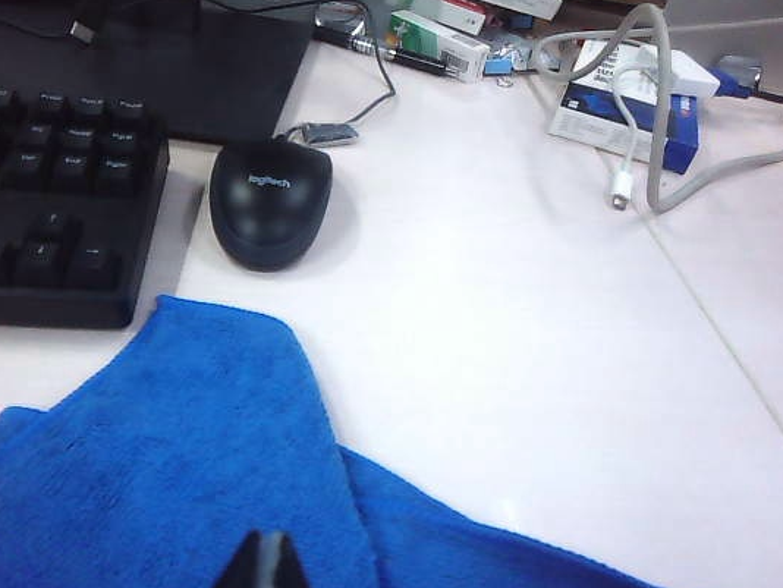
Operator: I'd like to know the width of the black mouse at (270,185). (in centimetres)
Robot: About 5.6 cm, judging by the image.
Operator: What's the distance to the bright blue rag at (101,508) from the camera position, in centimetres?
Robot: The camera is 20.2 cm from the bright blue rag at (101,508).
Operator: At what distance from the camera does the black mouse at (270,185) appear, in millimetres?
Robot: About 318 mm.
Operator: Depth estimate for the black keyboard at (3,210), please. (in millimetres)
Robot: Maybe 286 mm.
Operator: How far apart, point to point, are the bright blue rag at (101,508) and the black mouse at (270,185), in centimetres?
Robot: They're about 16.7 cm apart.
